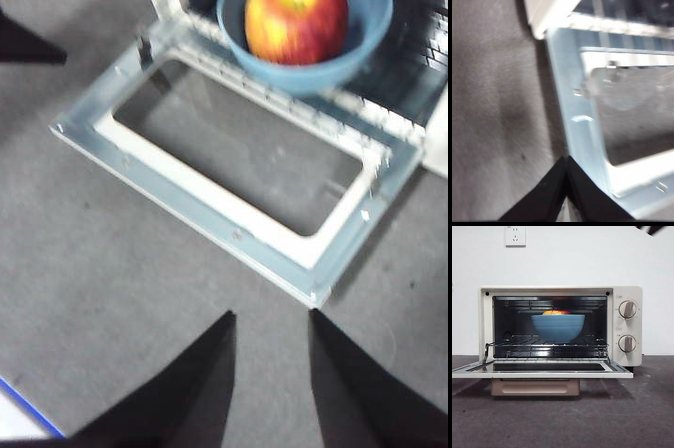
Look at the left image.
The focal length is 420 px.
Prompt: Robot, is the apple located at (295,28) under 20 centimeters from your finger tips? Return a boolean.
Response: False

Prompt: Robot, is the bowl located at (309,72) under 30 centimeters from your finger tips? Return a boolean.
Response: True

